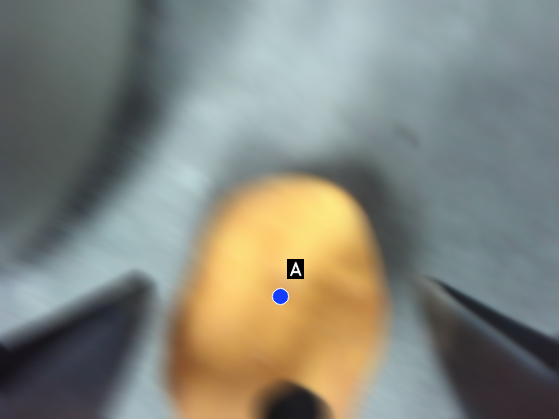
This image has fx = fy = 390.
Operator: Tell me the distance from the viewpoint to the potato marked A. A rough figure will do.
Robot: Around 99 mm
